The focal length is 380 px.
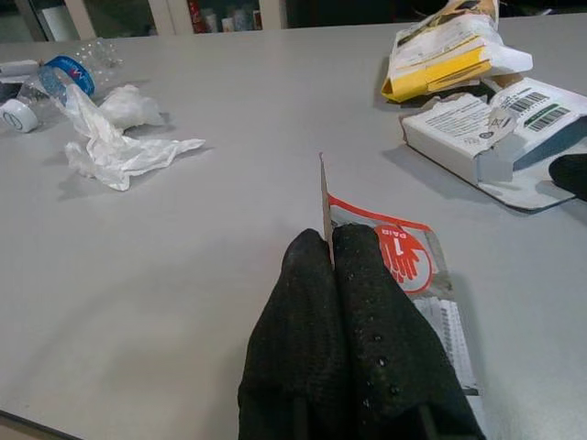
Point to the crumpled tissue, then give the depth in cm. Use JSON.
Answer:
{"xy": [118, 147], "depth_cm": 28.1}

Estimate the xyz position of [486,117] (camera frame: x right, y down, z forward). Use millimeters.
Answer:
(118, -64, 229)

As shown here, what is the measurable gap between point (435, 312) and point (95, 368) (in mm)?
135

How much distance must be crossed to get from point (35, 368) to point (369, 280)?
15.8 cm

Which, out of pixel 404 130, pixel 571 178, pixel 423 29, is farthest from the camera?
pixel 423 29

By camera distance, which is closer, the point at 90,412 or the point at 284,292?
the point at 284,292

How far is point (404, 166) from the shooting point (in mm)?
253

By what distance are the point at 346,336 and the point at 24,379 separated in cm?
15.6

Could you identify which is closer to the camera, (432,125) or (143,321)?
(143,321)

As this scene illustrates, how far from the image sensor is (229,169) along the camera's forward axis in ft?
0.896

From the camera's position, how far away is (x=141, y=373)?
149 millimetres

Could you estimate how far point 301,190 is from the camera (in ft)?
0.795

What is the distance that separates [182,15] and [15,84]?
2.508 ft

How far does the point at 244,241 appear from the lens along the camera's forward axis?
20.6 centimetres

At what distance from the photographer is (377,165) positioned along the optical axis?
0.257 metres

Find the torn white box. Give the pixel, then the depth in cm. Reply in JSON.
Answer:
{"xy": [495, 128], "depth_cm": 21.8}

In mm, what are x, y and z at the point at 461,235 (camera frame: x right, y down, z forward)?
(86, 8, 193)

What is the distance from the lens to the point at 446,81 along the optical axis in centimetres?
29.2

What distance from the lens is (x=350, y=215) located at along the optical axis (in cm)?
13.6
